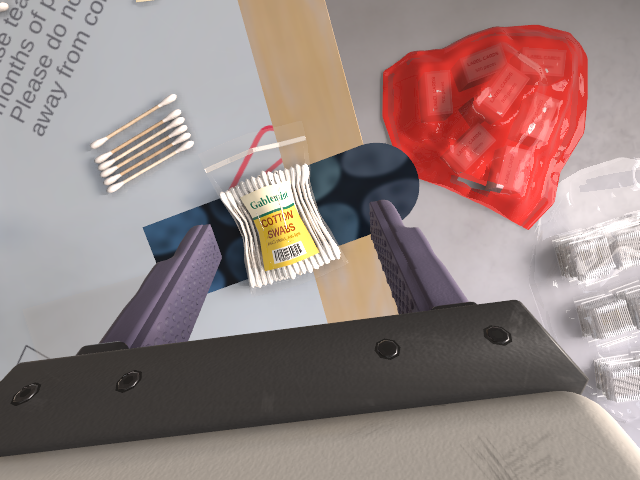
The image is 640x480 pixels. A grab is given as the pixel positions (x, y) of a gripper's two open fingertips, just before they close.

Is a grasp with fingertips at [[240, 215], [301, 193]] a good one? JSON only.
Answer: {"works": false, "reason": "slips"}

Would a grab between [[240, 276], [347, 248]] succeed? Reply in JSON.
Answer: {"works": true}

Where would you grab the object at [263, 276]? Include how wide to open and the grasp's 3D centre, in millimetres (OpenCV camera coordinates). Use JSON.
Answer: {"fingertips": [[228, 247], [340, 216]], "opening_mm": 86, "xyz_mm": [-26, -6, 226]}

